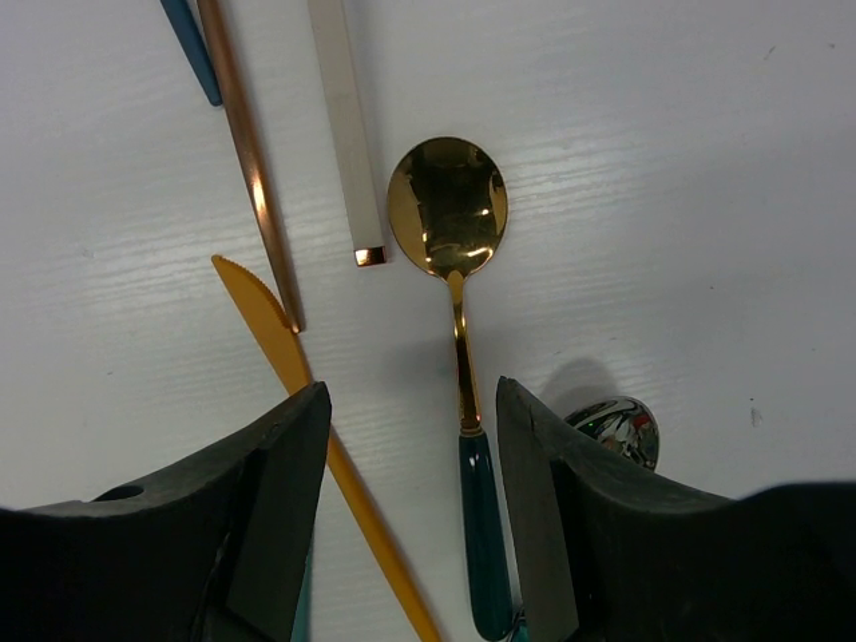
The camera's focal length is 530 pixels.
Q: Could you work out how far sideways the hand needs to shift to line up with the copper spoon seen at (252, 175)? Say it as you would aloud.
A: Left six centimetres.
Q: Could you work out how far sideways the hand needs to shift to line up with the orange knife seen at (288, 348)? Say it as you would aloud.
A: Left five centimetres.
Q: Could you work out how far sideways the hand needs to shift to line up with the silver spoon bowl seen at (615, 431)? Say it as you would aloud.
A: Right six centimetres.
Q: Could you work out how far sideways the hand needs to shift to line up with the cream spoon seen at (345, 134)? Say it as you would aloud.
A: Left two centimetres.
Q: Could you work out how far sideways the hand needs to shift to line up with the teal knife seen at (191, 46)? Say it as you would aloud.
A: Left seven centimetres.
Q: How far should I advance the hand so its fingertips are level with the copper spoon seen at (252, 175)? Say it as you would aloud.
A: Eight centimetres.
